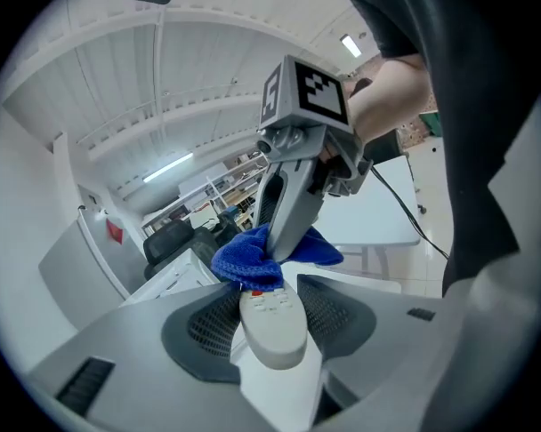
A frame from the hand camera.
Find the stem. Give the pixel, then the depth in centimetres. Not in view.
How far off is the blue cloth from whoever took this picture in centimetres? 10.4 cm.
